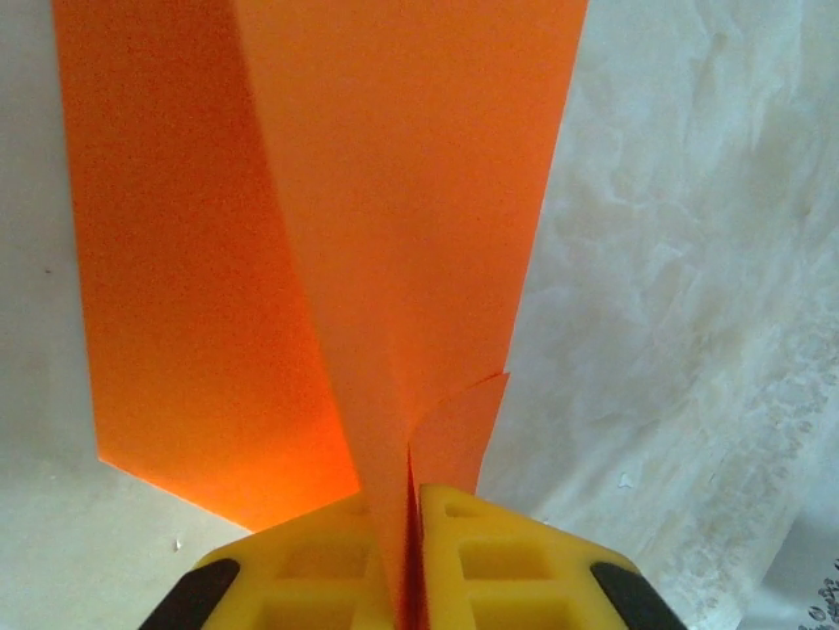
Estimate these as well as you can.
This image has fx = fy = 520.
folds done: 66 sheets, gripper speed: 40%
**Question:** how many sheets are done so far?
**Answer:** 66 sheets

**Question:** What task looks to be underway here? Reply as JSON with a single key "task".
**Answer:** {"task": "gripping and folding or lifting a sheet of paper"}

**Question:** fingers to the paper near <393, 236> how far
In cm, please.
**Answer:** 5.3 centimetres.

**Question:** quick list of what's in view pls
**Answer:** orange paper, yellow gripper fingers, pale wrinkled surface

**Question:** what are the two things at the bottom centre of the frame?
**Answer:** gripper fingers

